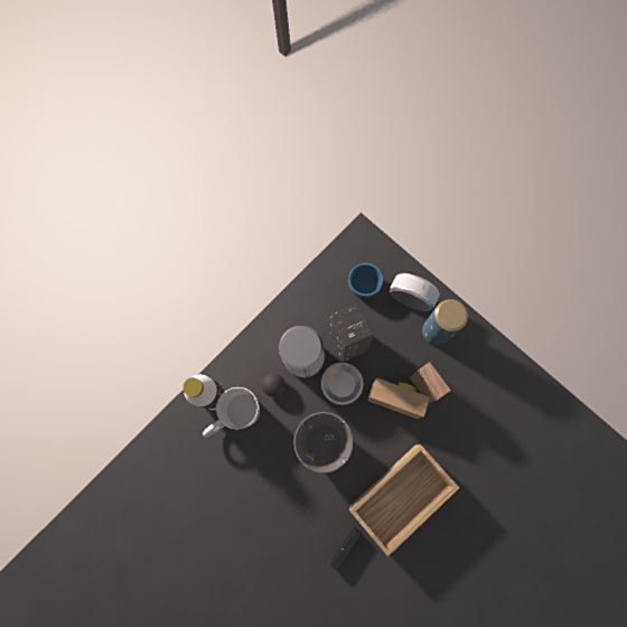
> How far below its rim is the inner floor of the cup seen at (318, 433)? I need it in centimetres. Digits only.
7.8
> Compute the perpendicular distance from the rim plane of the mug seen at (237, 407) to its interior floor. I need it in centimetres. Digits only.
6.4
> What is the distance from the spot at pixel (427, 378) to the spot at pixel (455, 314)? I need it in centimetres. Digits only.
11.5
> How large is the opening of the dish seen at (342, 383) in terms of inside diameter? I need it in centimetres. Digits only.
6.8
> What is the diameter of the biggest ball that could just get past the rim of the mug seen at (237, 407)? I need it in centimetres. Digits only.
6.8
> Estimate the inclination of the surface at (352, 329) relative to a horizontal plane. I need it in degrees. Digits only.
0
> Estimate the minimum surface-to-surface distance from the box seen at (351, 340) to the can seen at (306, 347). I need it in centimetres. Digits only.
2.5
